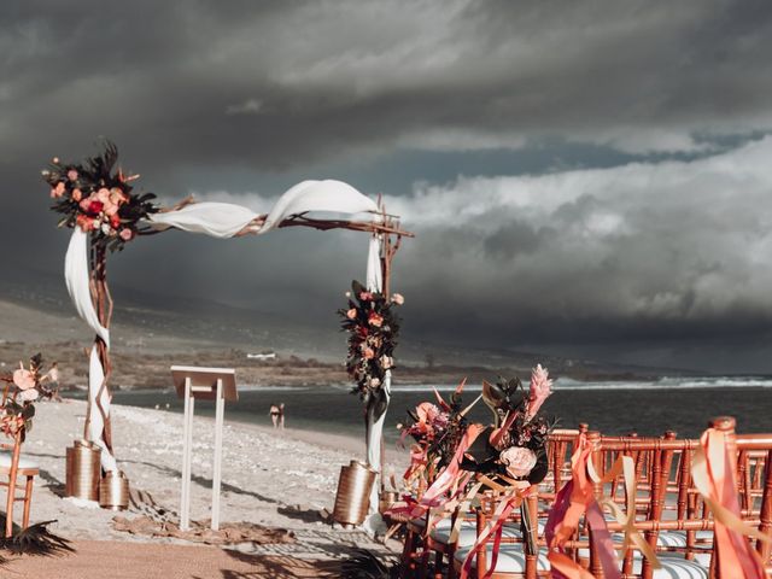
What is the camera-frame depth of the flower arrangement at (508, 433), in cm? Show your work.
Edges: (537, 364), (537, 484)
Real span across the line of sight: about 38.4 cm
Span in the image = 484 - 364 = 120 px
Focal length: about 940 px
Depth = focal length * real span / span in the image = 940 * 38.4 / 120 = 300.8 cm
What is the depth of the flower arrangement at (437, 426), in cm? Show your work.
Edges: (465, 379), (406, 483)
Real span across the line of sight: about 44.0 cm
Span in the image = sqrt((465 - 406)^2 + (483 - 379)^2) = 120 px
Depth = focal length * real span / span in the image = 940 * 44.0 / 120 = 344.7 cm
